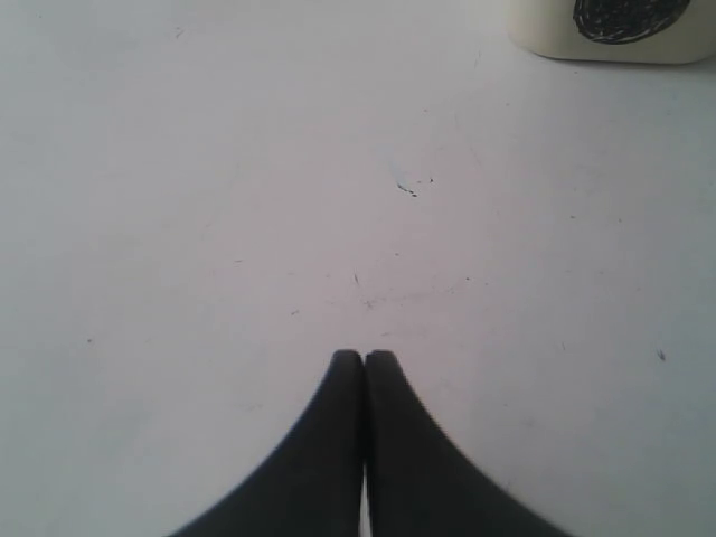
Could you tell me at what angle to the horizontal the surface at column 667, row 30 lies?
87 deg
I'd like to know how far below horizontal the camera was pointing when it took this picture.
51 deg
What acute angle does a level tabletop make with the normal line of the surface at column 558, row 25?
8 deg
